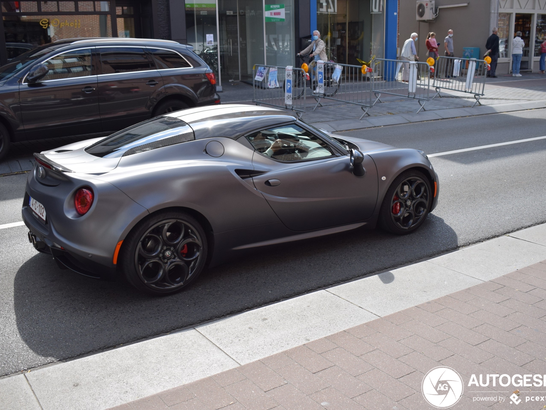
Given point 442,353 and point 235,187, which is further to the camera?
point 235,187

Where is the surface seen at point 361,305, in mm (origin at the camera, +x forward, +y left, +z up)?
(4219, -658, -749)

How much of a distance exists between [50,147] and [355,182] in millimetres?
7243

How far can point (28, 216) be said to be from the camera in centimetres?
473

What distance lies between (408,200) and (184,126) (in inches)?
96.1

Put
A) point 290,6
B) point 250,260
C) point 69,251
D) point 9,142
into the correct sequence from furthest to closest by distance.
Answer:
point 290,6
point 9,142
point 250,260
point 69,251

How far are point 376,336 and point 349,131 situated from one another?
30.2ft

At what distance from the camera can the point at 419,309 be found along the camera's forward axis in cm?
412

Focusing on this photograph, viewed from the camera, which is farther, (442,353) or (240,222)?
(240,222)

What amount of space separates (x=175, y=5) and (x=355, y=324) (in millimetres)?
15297

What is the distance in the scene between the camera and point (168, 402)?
3.05 m

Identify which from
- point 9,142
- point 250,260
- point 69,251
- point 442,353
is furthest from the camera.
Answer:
point 9,142

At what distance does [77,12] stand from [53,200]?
13.2m

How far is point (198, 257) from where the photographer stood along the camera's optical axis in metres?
4.56

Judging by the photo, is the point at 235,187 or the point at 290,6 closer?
the point at 235,187

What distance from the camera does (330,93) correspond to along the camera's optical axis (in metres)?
15.0

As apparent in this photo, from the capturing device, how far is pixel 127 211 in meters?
4.14

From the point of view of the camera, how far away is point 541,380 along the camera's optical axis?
3.22 m

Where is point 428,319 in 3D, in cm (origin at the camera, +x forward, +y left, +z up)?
(394, -108, -80)

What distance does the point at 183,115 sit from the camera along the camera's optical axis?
5.23 metres

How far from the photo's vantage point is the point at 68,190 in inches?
168

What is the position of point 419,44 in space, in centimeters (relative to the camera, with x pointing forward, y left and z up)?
(2945, -760, 835)

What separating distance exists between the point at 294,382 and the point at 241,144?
2.30 meters
